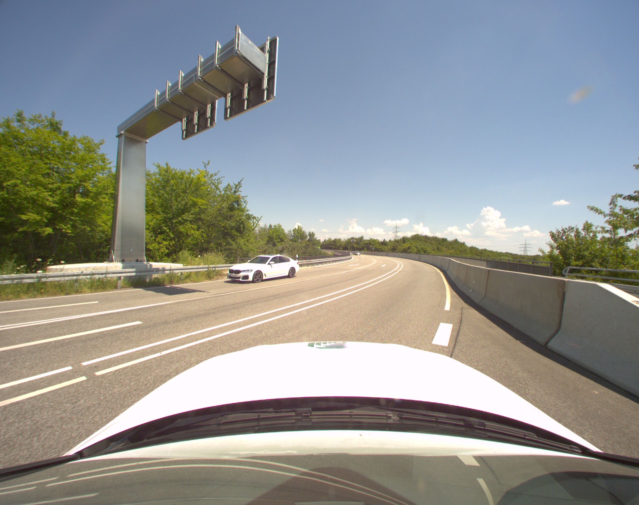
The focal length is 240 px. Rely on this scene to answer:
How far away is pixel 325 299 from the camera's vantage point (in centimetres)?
825

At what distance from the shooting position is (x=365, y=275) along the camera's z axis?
17157mm

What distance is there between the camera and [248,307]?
702 cm

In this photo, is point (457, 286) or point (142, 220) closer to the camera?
point (457, 286)

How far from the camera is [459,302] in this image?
772 cm

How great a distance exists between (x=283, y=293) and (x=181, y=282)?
689 centimetres

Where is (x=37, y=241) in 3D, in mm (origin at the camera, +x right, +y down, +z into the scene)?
(-13711, -472, 11433)

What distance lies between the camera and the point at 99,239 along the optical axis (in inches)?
630

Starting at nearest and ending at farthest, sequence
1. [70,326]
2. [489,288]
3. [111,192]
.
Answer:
[70,326] < [489,288] < [111,192]

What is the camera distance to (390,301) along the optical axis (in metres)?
8.04

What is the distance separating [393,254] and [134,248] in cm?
6471

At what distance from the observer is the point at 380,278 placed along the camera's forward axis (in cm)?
1517

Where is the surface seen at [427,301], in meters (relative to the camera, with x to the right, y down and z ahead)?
(3.48, 1.66, 8.03)

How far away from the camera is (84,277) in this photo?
9.68m

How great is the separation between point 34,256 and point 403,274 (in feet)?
69.0

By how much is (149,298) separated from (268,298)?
4.29 metres

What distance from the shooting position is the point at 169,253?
61.2ft

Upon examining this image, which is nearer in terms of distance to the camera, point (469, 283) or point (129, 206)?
point (469, 283)

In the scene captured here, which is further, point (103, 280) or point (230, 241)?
point (230, 241)

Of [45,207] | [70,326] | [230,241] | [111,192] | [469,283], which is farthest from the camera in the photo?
[230,241]

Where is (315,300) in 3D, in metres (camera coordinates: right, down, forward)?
(-0.28, 1.64, 8.00)

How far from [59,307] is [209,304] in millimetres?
4356

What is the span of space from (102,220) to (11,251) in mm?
4214
